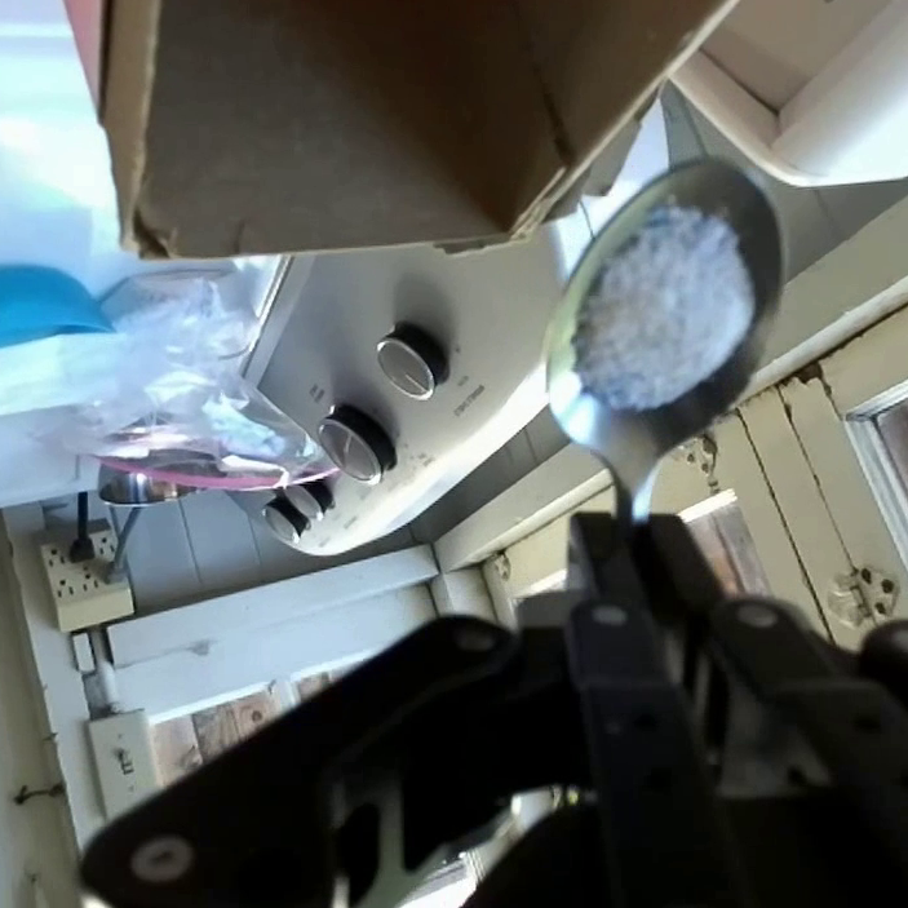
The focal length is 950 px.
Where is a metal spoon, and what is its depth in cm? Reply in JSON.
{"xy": [632, 437], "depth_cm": 15.5}
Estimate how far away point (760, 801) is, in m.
0.094
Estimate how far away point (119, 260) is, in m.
0.630
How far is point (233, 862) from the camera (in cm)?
8.4
